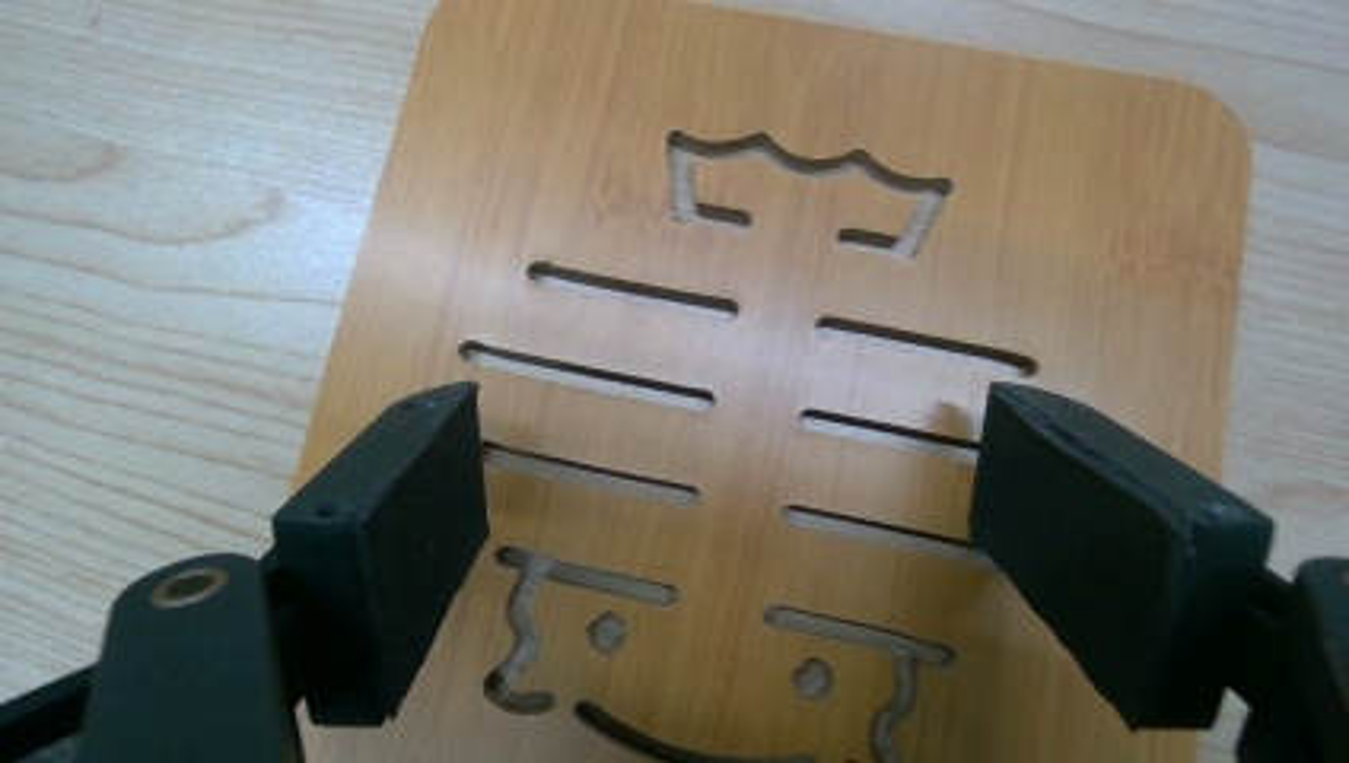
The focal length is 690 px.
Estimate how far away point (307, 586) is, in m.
0.062
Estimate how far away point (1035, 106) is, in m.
0.117
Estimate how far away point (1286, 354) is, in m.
0.108
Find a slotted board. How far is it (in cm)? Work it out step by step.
Position in the image: (1073, 268)
Opposite edges: (326, 379), (1226, 379)
Span in the image = 1226 - 326 = 900 px
Actual span ≈ 14.5 cm
Depth = focal length * actual span / span in the image = 690 * 14.5 / 900 = 11.1 cm
